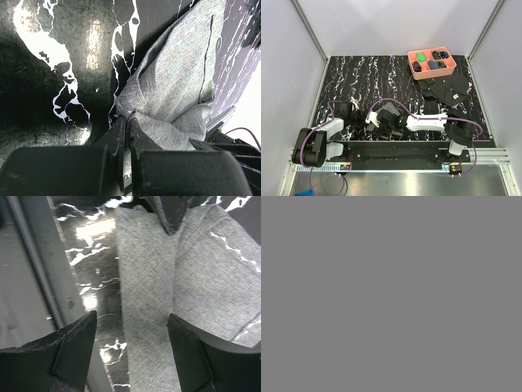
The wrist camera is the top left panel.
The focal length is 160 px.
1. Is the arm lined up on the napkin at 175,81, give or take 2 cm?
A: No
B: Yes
A
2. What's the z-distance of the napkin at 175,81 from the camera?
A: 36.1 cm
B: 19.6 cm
B
